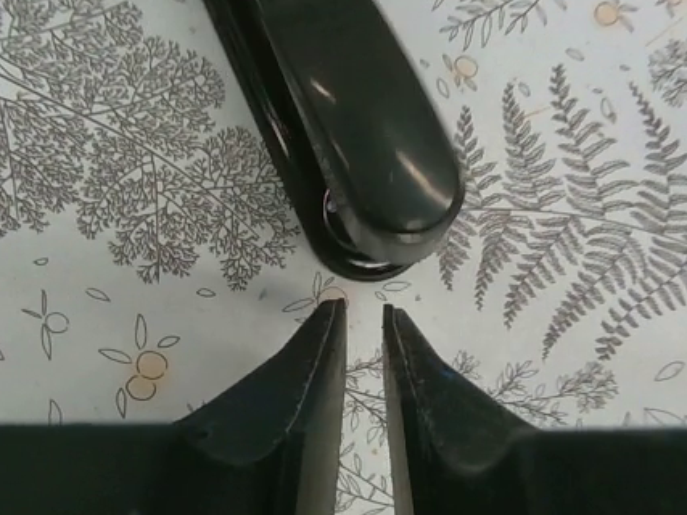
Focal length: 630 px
Q: Tell me if point (x=283, y=496) is farther away than point (x=139, y=5).
A: no
Q: Tell me if point (x=338, y=65) is farther away than point (x=148, y=414).
A: no
Q: Work out how far point (x=65, y=131) is from the camera's viewpoint. Report lengths in cm. A rough figure will do.
A: 20 cm
Q: Quick check: how far is point (x=92, y=296) from point (x=65, y=131)? Report lengths in cm. A rough figure will do.
A: 5 cm
Q: Say the depth of point (x=116, y=152). Report lengths in cm. A rough figure will do.
A: 20 cm
Q: Work out how far point (x=92, y=296) is from the camera's viewpoint. Report lengths in cm. A rough figure will do.
A: 20 cm
Q: In three-dimensional space, how far apart are point (x=338, y=65) and point (x=148, y=414)? Report lengths in cm. A rough figure will do.
A: 13 cm
